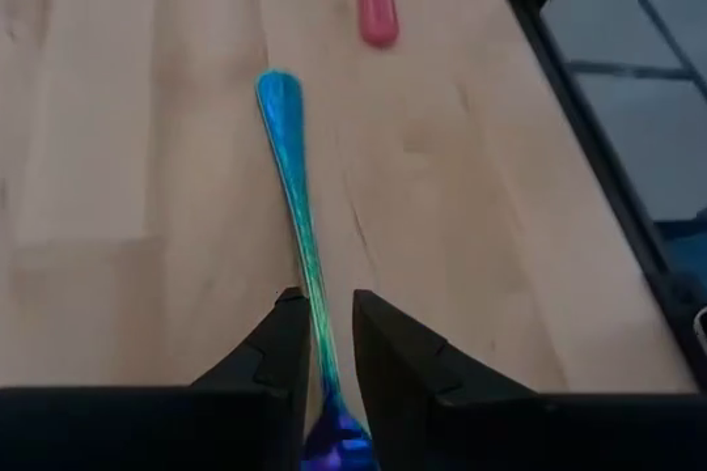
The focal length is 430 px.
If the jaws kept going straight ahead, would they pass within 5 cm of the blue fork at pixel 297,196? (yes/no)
yes
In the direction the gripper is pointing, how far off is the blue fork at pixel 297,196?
It's 2.3 in.
